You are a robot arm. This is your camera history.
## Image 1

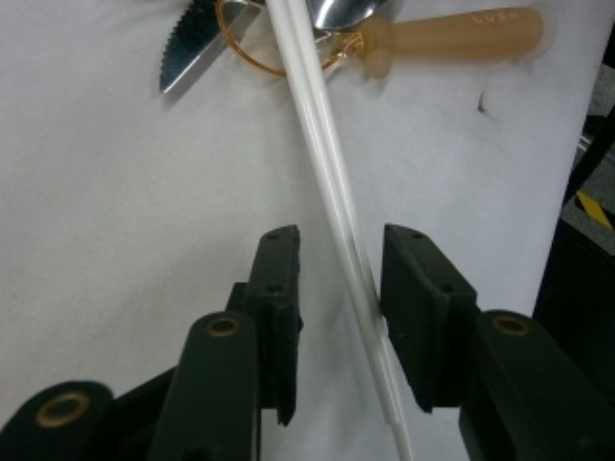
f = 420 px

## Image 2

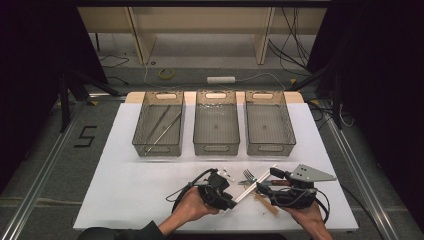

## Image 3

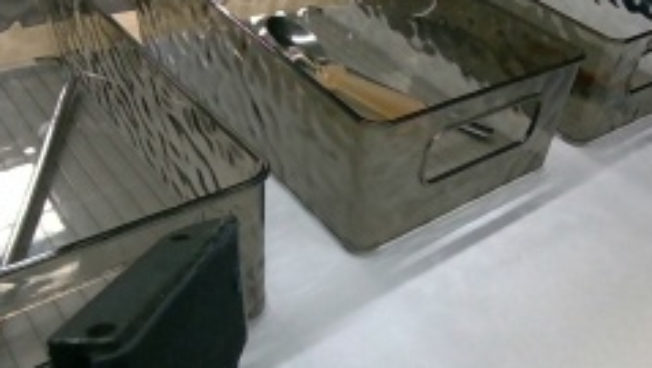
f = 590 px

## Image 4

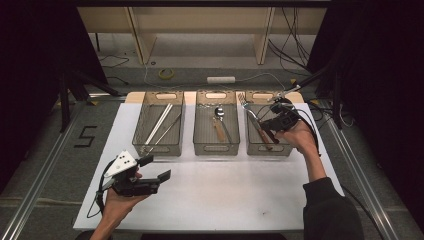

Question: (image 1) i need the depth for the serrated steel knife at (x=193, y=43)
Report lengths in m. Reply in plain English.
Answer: Approximately 0.127 m.

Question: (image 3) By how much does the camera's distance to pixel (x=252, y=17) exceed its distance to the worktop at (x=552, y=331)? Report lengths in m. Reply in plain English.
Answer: Roughly 0.232 m farther from the camera.

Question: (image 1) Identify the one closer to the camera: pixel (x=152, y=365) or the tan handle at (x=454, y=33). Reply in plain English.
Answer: I'd say pixel (x=152, y=365).

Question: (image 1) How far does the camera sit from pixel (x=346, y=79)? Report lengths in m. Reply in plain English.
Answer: Close to 0.144 m.

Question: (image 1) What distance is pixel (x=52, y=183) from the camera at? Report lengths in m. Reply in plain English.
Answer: About 0.109 m from the camera.

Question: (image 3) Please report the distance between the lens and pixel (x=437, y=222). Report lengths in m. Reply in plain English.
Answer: 0.311 m, roughly.

